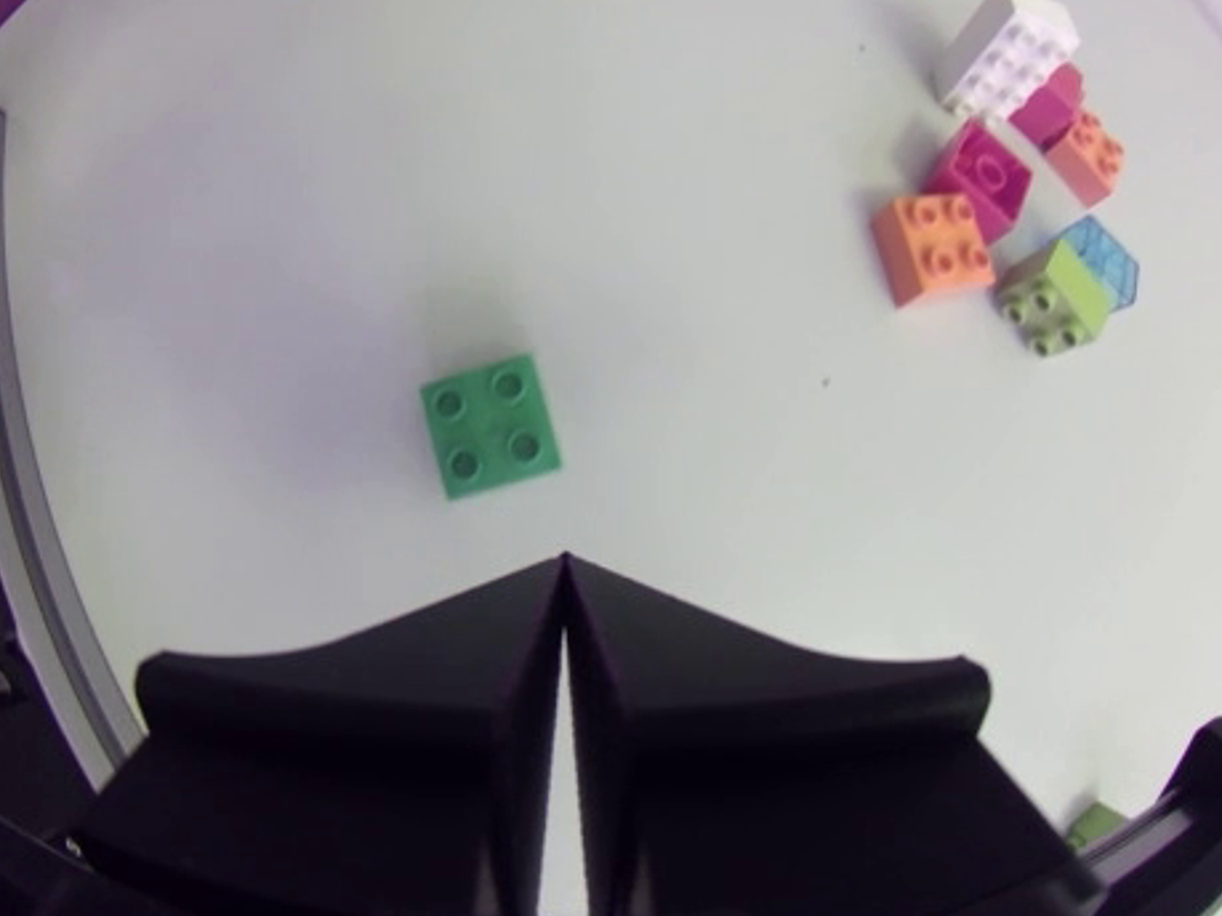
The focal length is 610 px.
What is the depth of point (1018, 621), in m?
0.160
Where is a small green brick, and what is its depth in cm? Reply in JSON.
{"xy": [491, 422], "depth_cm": 15.5}
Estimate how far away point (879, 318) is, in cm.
17.5
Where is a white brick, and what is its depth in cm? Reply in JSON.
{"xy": [1010, 41], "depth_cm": 13.7}
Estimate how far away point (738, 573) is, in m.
0.166
